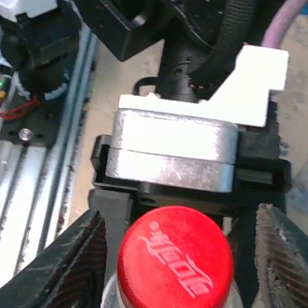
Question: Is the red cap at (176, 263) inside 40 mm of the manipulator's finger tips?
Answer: Yes

